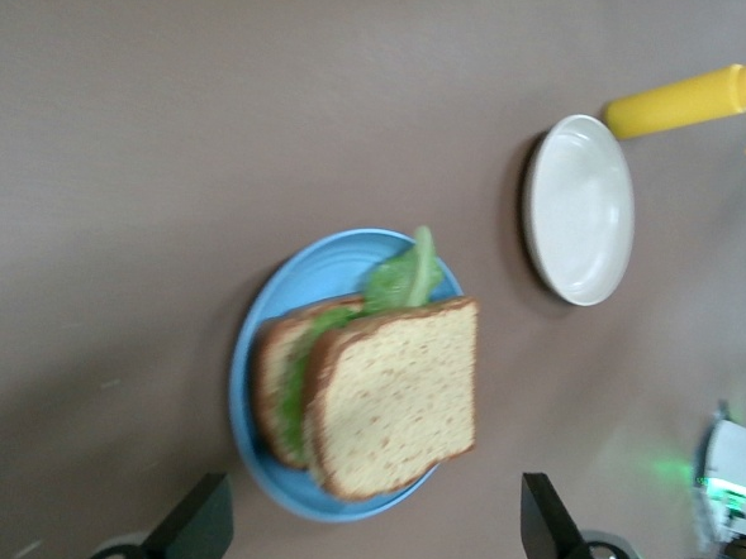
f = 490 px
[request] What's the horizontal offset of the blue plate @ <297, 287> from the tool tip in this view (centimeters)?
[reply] 6.4 cm to the left
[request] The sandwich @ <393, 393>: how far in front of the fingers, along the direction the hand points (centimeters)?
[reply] approx. 14.4 cm
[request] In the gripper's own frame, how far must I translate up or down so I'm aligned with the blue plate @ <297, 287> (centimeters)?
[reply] 5.4 cm up
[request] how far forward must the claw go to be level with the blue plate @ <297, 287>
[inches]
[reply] approx. 6.5 in
